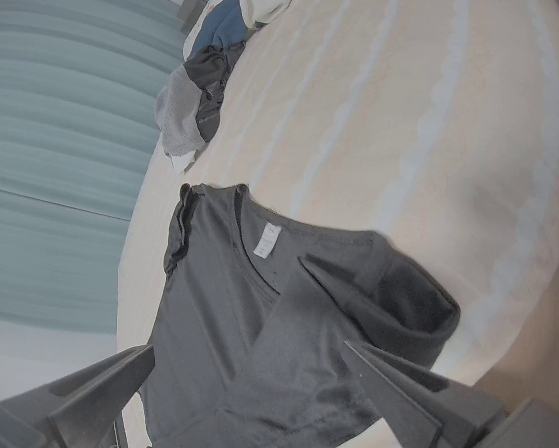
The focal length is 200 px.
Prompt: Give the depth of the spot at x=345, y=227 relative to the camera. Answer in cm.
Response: 14.9cm

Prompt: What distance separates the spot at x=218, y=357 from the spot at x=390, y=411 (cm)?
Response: 19.8cm

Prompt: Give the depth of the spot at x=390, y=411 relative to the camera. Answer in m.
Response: 0.051m

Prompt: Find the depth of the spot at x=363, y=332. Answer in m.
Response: 0.110m

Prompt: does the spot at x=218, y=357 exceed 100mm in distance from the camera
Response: Yep

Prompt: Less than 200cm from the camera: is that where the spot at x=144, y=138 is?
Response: Yep

